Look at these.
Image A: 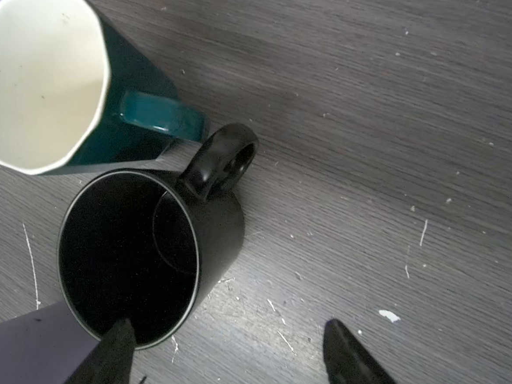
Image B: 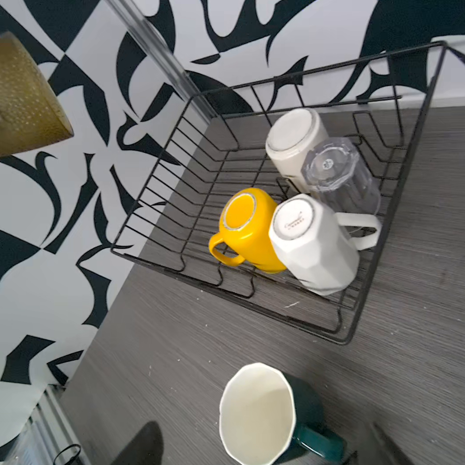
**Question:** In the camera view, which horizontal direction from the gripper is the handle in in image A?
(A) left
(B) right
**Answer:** A

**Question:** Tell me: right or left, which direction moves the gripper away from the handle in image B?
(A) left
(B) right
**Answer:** A

